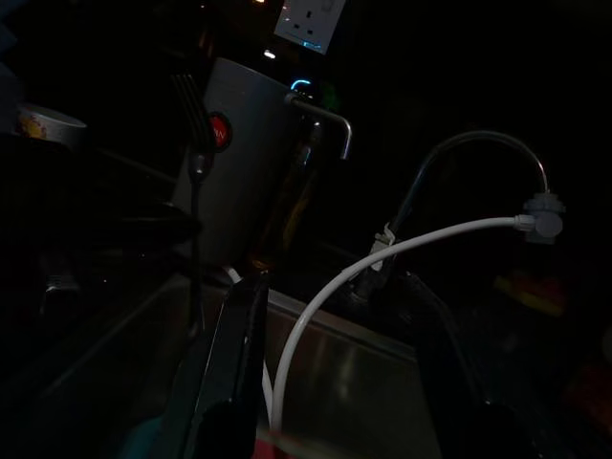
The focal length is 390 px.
Q1. Depth to pixel (321,125), please. In centimetres, please. Answer in a sentence.
A1. From the look of it, pixel (321,125) is 52.9 cm from the camera.

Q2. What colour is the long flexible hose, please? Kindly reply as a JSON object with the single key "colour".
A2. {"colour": "white"}

Q3. Report the depth value at pixel (346,418). In centimetres, please. Answer in a sentence.
A3. Pixel (346,418) sits 53.9 cm from the camera.

Q4. Distance of the faucet at pixel (446,144) from the lens, in centimetres? Answer in a sentence.
A4. From the viewpoint of this photo, the faucet at pixel (446,144) is 52.2 cm away.

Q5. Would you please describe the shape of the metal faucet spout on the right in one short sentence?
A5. It is a curved arch that bends over and points downward.

Q6. camera distance: pixel (316,330) less than pixel (278,396)?
A6. no

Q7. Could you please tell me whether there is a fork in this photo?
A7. Yes, there is.

